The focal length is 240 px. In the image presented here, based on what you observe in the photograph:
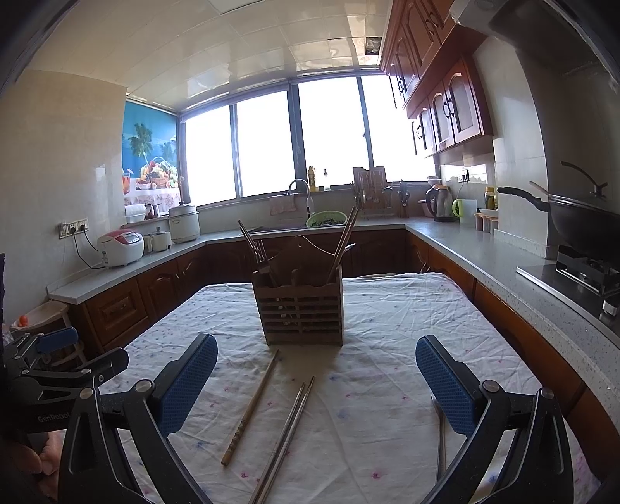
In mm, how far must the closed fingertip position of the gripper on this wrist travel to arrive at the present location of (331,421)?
188

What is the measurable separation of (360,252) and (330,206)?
2.103 feet

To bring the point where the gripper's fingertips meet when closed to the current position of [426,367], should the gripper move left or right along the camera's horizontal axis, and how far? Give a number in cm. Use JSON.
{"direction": "right", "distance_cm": 4.7}

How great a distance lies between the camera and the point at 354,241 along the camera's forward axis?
150.6 cm

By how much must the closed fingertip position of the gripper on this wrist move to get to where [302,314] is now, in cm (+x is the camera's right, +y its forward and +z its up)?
(-2.1, 26.7, -4.4)

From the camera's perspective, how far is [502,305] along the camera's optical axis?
0.41 meters

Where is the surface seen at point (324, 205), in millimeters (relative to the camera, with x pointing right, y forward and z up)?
(84, 1976, 516)

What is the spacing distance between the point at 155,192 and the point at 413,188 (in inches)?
92.84

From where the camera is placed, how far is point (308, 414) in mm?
257

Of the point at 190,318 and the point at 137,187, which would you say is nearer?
the point at 190,318

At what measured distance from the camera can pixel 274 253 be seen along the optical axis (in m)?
1.61

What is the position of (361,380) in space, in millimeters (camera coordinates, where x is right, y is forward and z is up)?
(66, 307, -162)

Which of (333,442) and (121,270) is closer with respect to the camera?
(333,442)

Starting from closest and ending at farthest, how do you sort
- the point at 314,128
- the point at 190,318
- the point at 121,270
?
the point at 190,318
the point at 121,270
the point at 314,128

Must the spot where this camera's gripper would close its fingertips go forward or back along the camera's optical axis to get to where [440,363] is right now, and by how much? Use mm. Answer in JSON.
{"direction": "back", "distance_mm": 53}

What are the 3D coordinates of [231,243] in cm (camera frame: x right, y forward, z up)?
(-59.5, 163.0, 16.2)

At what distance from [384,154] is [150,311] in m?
2.22

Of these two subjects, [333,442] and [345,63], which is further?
[345,63]

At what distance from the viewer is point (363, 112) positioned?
1891mm

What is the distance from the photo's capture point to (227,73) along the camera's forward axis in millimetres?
1557

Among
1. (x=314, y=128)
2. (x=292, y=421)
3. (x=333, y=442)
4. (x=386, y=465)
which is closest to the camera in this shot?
(x=386, y=465)

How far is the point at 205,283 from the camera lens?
164.3 centimetres

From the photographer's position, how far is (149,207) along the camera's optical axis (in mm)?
1666

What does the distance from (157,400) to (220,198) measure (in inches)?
101.60

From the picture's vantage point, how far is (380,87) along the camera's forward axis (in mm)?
1794

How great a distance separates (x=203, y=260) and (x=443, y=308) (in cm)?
161.8

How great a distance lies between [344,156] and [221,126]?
136.3 cm
